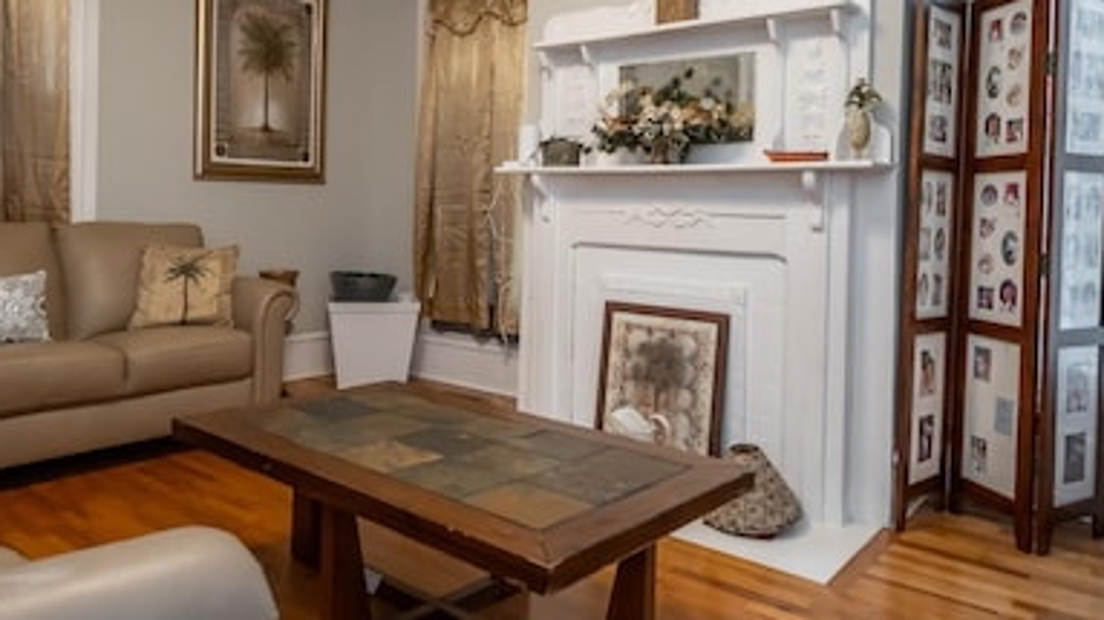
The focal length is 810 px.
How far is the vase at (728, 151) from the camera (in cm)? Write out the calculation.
Opposite edges: (685, 158), (762, 155)
Actual span ≈ 29.3 cm
Apparent span = sqrt((762 - 685)^2 + (158 - 155)^2) = 77 px
Depth = focal length * actual span / apparent span = 810 * 29.3 / 77 = 308.2 cm
